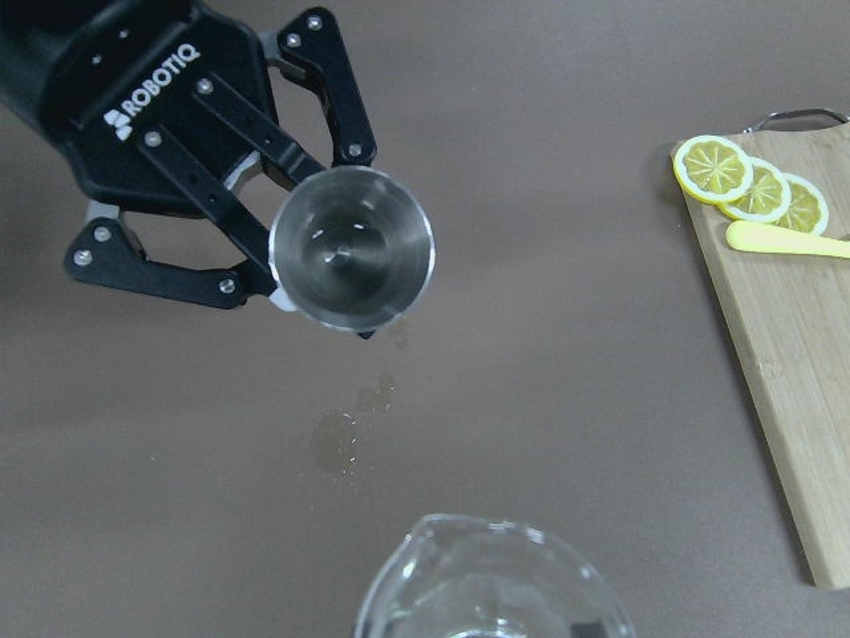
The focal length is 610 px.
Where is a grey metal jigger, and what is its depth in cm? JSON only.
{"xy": [349, 238], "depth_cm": 20.3}
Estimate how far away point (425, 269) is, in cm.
18.5
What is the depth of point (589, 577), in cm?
38.8
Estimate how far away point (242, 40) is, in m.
0.222
